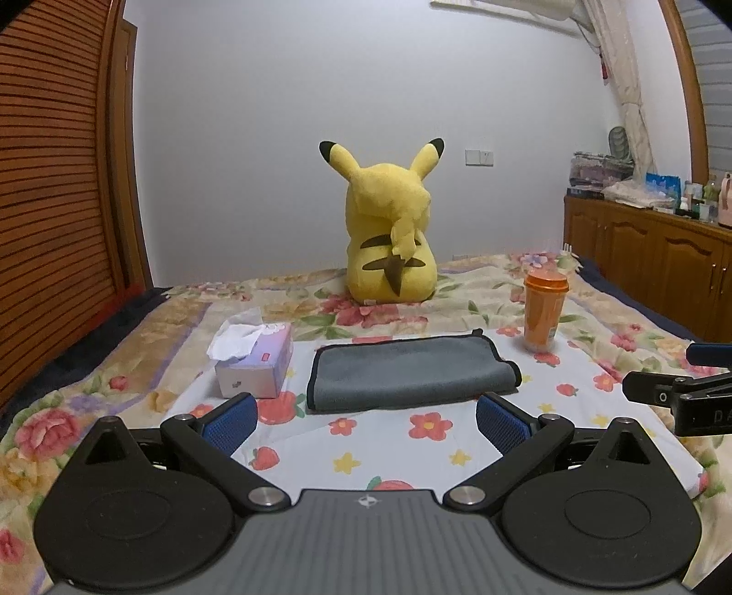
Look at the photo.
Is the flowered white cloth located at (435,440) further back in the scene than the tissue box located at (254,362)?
No.
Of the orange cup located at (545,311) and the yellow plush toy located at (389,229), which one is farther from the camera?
Looks like the yellow plush toy.
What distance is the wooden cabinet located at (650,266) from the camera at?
Depth: 1154 millimetres.
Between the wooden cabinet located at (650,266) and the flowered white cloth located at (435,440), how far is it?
Straight line: 1482 millimetres.
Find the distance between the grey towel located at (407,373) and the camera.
About 493 millimetres from the camera.
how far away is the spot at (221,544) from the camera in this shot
That's 43 millimetres.
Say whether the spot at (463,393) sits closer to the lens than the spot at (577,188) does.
Yes.
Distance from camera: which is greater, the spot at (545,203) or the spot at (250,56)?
Looks like the spot at (545,203).
